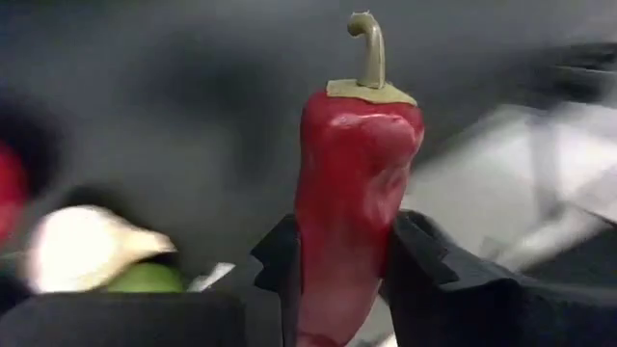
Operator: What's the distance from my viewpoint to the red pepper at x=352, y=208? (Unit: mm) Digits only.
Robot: 85
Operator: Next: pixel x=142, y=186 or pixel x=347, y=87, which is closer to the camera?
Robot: pixel x=347, y=87
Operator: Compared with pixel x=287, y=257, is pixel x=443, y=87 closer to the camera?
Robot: no
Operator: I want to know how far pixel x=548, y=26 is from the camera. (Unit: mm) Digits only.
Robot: 240
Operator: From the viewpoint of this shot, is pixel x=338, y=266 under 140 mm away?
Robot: yes
